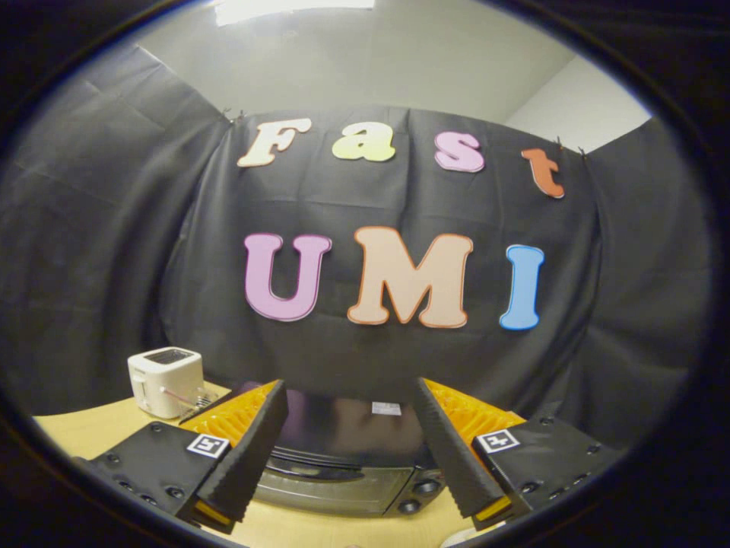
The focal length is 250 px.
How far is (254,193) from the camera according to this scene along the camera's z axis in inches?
32.43

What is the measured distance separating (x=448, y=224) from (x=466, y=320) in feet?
1.15

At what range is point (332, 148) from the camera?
2.793ft

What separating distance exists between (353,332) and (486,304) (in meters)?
0.42

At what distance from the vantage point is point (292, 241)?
77.1cm

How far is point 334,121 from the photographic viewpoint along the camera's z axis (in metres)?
0.90

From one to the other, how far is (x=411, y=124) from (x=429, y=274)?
2.473ft

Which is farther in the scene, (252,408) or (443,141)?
(443,141)

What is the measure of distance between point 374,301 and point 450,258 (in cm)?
27.9

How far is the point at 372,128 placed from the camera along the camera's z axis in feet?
2.87

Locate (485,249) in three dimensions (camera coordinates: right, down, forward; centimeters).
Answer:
(39.1, -9.5, 74.0)

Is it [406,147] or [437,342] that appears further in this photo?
[406,147]

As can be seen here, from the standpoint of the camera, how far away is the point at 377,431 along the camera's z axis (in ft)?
0.98

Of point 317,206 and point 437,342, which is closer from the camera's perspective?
point 437,342

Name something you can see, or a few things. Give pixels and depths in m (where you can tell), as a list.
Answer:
- dark toaster oven (340,457): 0.221 m
- wooden table (89,430)
- small white pop-up toaster (166,380): 0.366 m

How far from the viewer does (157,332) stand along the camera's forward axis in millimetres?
717

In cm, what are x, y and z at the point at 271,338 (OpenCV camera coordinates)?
(-29.6, 23.2, 72.3)

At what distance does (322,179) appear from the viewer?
2.664 ft
